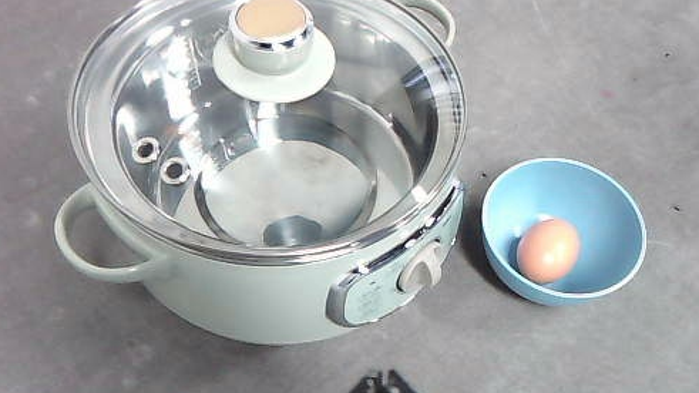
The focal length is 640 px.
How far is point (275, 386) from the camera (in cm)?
45.7
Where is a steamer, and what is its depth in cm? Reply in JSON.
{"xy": [274, 163], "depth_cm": 50.9}
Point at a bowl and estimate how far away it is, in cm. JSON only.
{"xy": [615, 212], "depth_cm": 48.6}
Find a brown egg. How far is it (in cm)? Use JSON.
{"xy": [548, 249], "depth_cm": 47.3}
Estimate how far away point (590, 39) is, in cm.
64.7
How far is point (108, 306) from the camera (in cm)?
47.9
